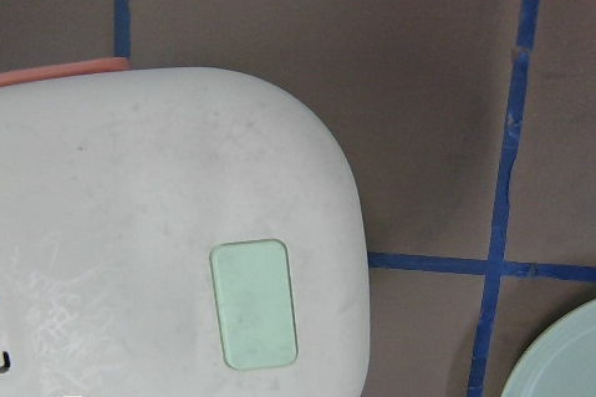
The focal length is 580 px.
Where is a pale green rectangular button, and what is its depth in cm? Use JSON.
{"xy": [250, 270], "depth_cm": 19.2}
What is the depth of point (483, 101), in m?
0.350
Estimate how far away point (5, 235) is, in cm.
19.4
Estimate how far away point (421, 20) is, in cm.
34.1
